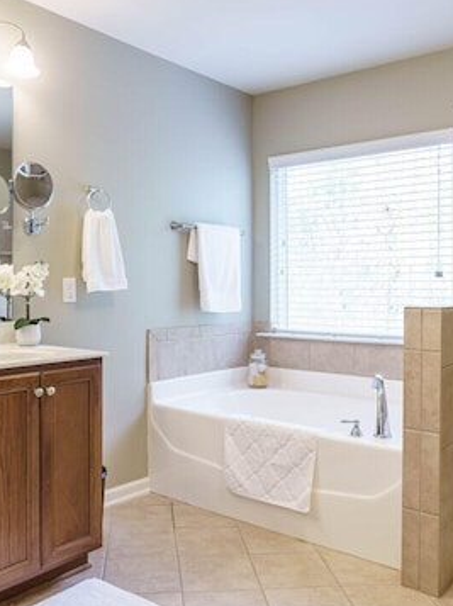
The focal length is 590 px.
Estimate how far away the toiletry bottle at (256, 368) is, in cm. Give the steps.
Edge pixels: (257, 348), (257, 388)
Real size ~ 26.6 cm
Size in the image = 388 - 348 = 40 px
Distance = focal length * real size / size in the image = 590 * 26.6 / 40 = 392.4 cm
